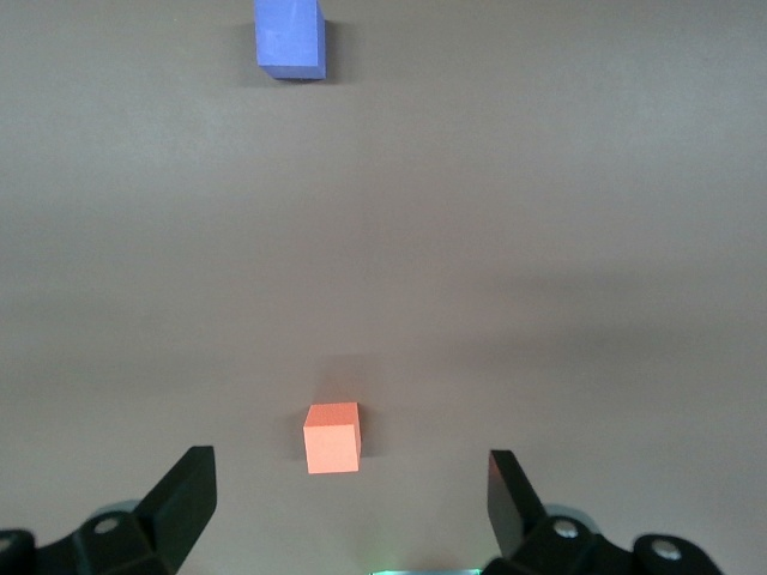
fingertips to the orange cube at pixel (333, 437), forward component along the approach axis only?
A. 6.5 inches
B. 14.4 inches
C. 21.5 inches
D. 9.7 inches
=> B
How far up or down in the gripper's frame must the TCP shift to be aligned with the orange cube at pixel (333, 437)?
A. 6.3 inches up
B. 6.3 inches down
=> B
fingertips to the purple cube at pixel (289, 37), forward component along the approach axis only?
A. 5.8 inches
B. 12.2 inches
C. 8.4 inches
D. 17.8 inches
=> B
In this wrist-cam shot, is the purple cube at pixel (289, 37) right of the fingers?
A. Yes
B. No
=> B
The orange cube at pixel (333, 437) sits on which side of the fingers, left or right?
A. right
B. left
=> B
